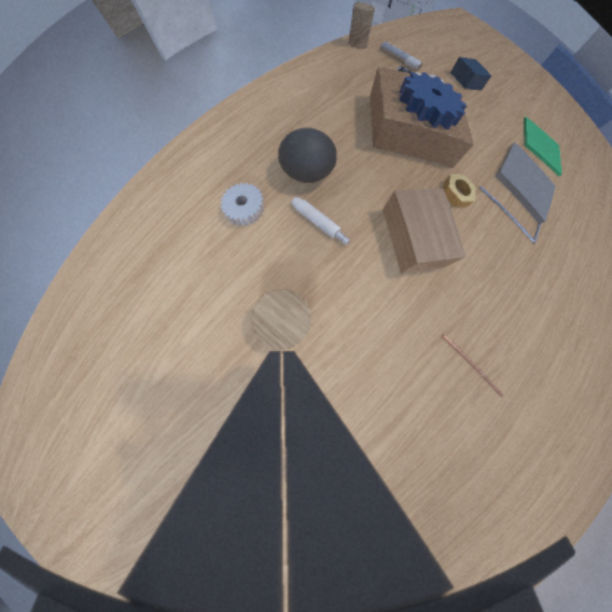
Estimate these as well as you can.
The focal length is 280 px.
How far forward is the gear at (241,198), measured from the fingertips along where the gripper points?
10 centimeters

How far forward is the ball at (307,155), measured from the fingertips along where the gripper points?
7 centimeters

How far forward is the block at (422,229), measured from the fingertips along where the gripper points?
6 centimeters

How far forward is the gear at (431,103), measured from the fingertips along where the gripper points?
7 centimeters

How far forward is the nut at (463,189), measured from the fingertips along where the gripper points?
10 centimeters

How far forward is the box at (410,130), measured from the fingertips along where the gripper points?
9 centimeters

